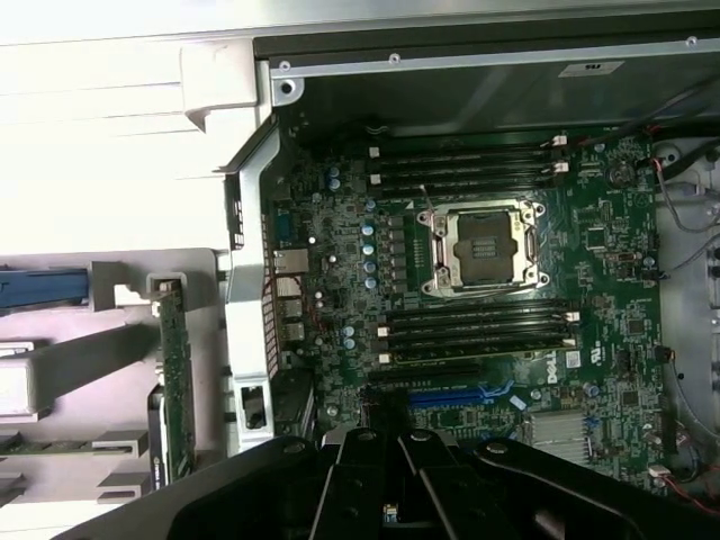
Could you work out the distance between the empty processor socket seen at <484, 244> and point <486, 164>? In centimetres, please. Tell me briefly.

Roughly 6.2 cm in a straight line.

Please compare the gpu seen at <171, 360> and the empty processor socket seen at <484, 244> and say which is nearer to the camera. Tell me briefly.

The gpu is the nearer one.

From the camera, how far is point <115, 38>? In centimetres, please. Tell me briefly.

Point <115, 38> sits about 35.9 cm away.

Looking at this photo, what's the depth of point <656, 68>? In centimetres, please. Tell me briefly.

23.8 cm, roughly.

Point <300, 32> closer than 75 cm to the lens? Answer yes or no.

yes

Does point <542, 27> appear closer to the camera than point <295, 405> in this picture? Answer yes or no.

yes

